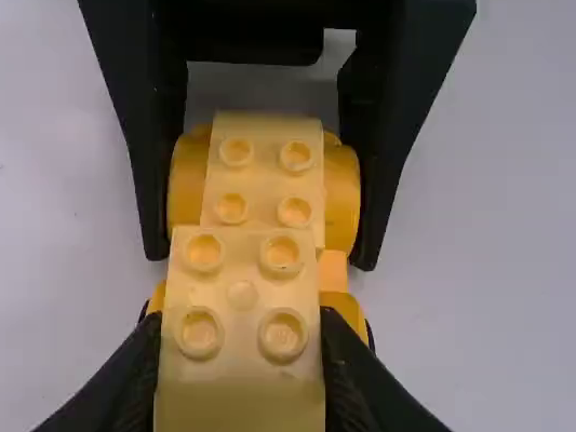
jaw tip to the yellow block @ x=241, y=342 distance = 1.2 centimeters.
